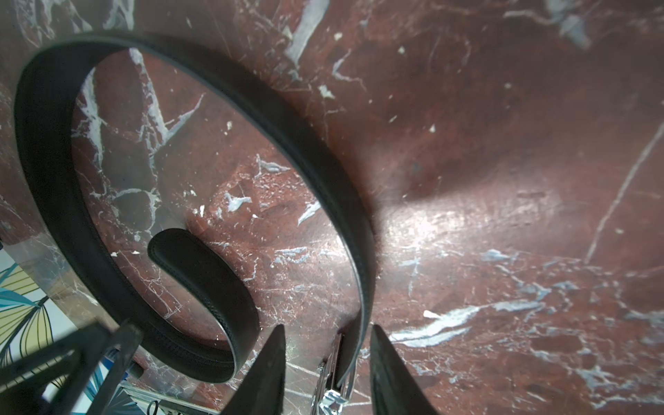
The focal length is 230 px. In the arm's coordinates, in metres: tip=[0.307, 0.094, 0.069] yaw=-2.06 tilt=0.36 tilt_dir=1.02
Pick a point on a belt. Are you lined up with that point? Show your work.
Belt: pixel (56, 71)
Where the gripper would land: (362, 249)
Offset right in the image ~ -0.208 m
Offset up in the image ~ 0.095 m
Image right, in the arm's axes = (cos(yaw), sin(yaw)) = (cos(-2.06), sin(-2.06)) = (-0.470, -0.883)
Image up, in the arm's axes = (-sin(yaw), cos(yaw)) = (0.883, -0.470)
Move = offset right * image right + offset up * image up = -0.208 * (-0.470, -0.883) + 0.095 * (0.883, -0.470) = (0.182, 0.139) m
Goal = tip + move = (0.307, 0.094) + (0.182, 0.139) = (0.489, 0.233) m
Distance to move = sqrt(0.182**2 + 0.139**2) = 0.229 m
Lined up (within 0.02 m)? 0.229 >= 0.02, so no
